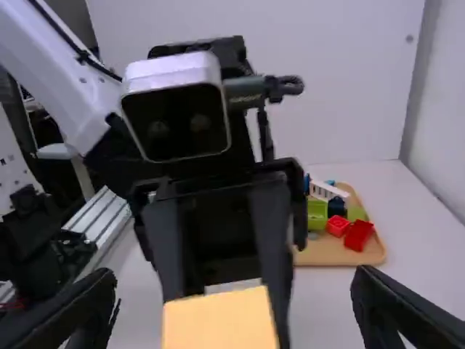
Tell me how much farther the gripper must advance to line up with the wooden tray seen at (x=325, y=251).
Estimated 0.325 metres.
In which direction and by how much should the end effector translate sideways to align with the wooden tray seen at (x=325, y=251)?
For the wooden tray seen at (x=325, y=251): 0.159 metres right.
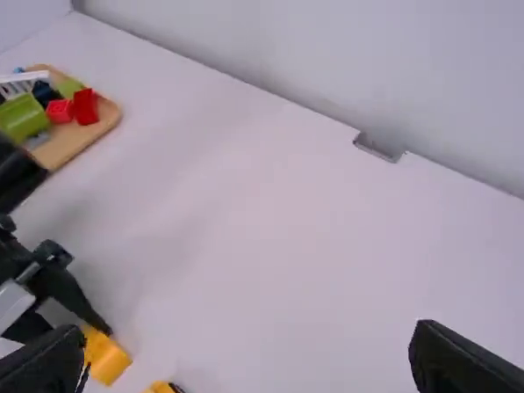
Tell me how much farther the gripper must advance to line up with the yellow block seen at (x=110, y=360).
Estimated 0.159 metres.
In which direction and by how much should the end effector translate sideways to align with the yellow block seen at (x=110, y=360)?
For the yellow block seen at (x=110, y=360): 0.130 metres left.
